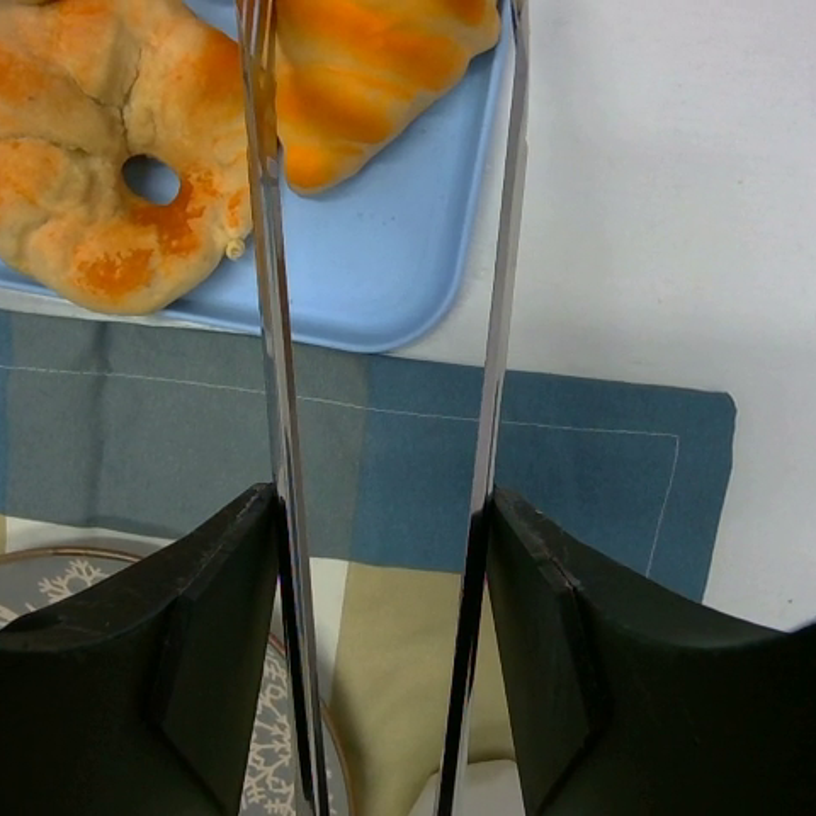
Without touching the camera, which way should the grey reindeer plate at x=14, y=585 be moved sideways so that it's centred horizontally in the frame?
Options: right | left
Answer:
right
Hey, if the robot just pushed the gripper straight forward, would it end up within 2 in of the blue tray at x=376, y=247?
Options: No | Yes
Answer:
Yes
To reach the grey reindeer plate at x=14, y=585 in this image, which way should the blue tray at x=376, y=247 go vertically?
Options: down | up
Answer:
down
